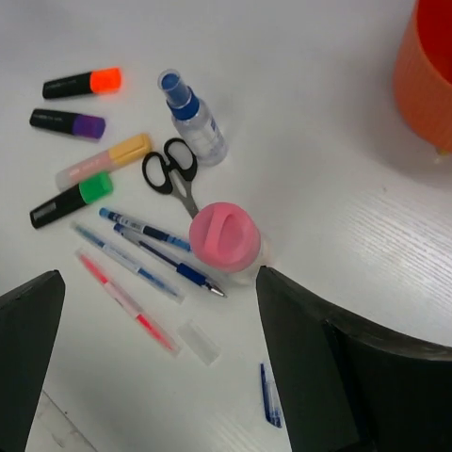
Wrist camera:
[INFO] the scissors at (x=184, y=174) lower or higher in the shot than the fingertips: higher
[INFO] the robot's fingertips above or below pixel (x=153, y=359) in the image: above
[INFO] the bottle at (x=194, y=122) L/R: right
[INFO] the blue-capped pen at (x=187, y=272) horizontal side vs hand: right
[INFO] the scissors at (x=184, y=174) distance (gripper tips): 24 centimetres
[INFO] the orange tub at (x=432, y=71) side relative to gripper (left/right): right
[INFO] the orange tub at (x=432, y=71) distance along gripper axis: 15 centimetres
